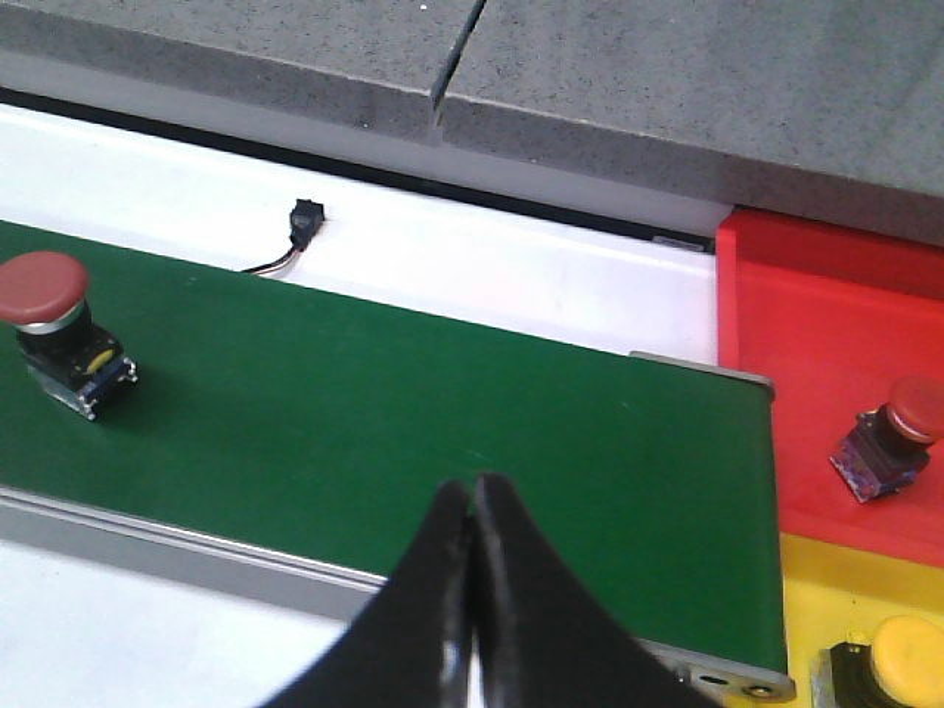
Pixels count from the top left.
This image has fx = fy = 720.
If the camera were rotated 180 degrees about its viewing axis, would the red button seen at (x=44, y=283) appear to the right of the gripper? Return JSON. -> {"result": "yes"}
Suppose an object were set at the exact midpoint of the red button seen at (x=44, y=283) and the yellow button seen at (x=909, y=642). Would it show up left of the red button seen at (x=44, y=283) in the image? Return JSON. -> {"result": "no"}
If the yellow button seen at (x=909, y=642) were moved to the opposite side of the gripper, would it then be to the right of the gripper from the camera's view? Return JSON. -> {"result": "no"}
If you cropped rows off the bottom of the photo one at a time, which of the red button seen at (x=44, y=283) or the yellow button seen at (x=909, y=642) would disappear first? Return JSON. -> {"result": "the yellow button"}
